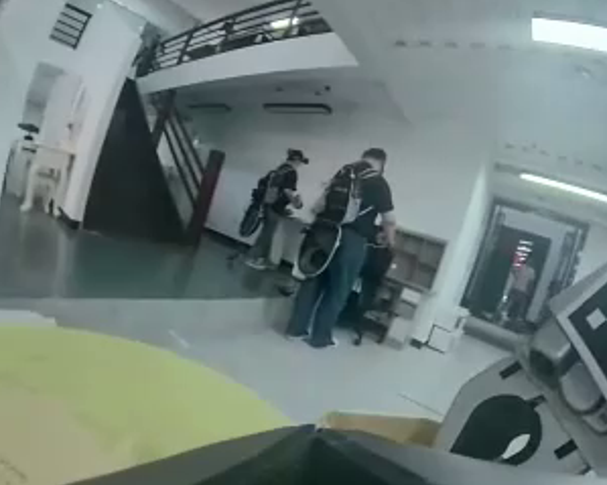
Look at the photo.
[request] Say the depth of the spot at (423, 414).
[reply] around 1.84 meters
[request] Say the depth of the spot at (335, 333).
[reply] around 3.10 meters
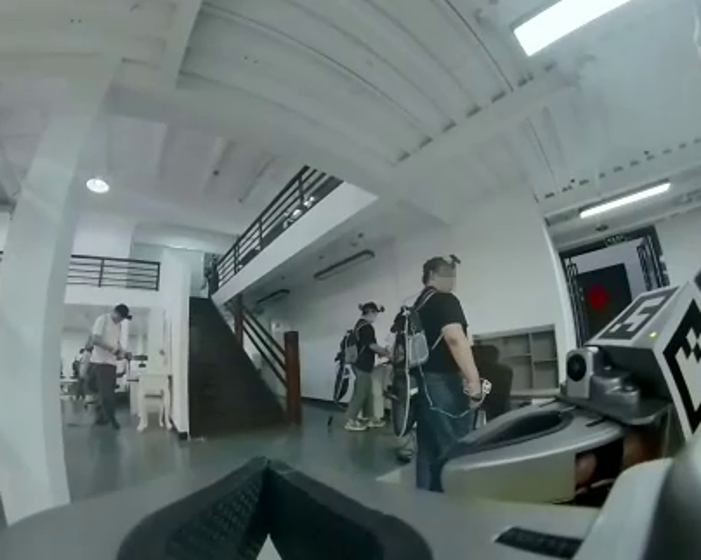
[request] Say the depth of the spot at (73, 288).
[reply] around 3.77 meters
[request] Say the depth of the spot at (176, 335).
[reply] around 2.56 meters
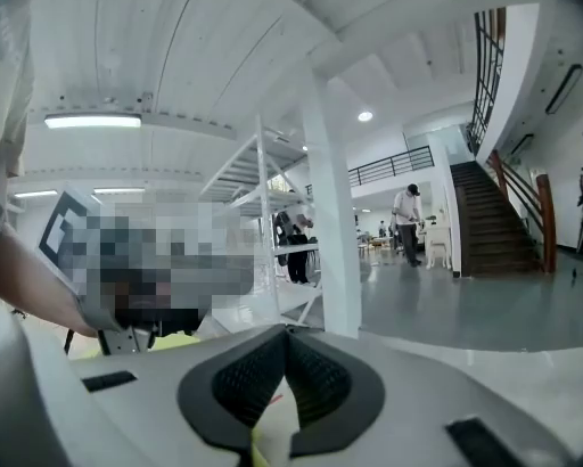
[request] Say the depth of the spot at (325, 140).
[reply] around 1.23 meters
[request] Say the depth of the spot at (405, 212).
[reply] around 3.08 meters
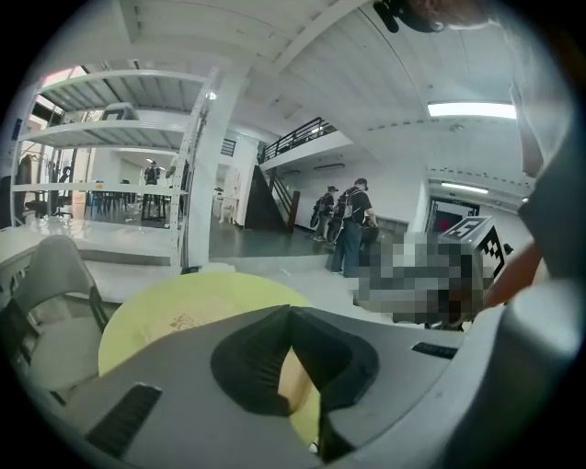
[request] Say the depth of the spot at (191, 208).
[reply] around 1.15 meters
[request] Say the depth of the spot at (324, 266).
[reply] around 2.70 meters
